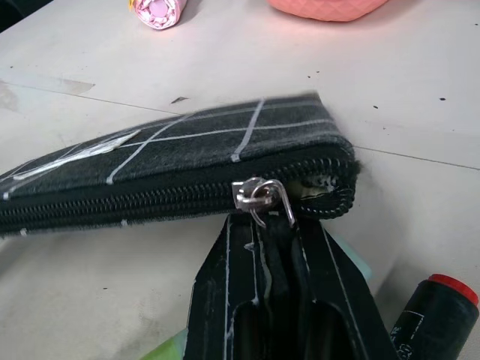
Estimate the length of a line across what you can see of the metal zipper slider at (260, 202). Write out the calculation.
Physical size ≈ 1.3 cm
Edge pixels: (234, 203), (289, 201)
Apparent size = √((289 − 234)² + (203 − 201)²) = 55 px
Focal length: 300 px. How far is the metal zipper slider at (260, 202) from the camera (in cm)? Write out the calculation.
Depth = focal length × physical size / apparent size = 300 × 1.3 / 55 = 7.1 cm
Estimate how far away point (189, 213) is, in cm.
7.9
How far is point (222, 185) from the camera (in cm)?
7.4
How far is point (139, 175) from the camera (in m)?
0.082
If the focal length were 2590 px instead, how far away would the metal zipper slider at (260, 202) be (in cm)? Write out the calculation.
Depth = focal length × physical size / apparent size = 2590 × 1.3 / 55 = 61.2 cm
